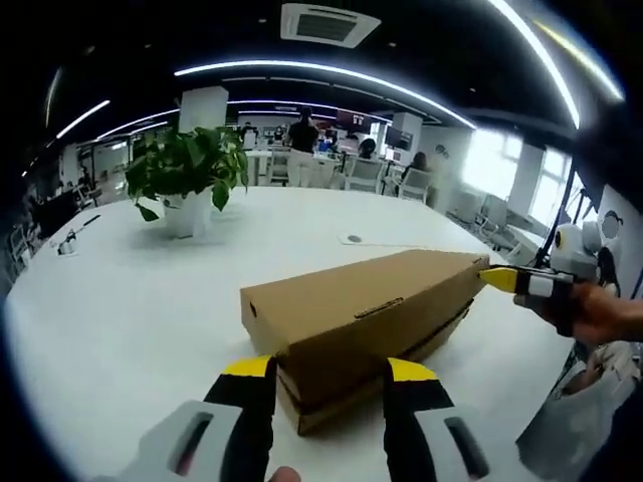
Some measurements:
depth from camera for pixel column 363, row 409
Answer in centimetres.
Approximately 20.5 cm.
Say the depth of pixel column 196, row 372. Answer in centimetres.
Approximately 20.3 cm.
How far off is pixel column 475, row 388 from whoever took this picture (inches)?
Approximately 8.8 in.
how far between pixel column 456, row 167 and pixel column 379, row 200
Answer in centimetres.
Approximately 459.9 cm.
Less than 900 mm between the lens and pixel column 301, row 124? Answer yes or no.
No.
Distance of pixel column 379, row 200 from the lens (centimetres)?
Approximately 103.6 cm.
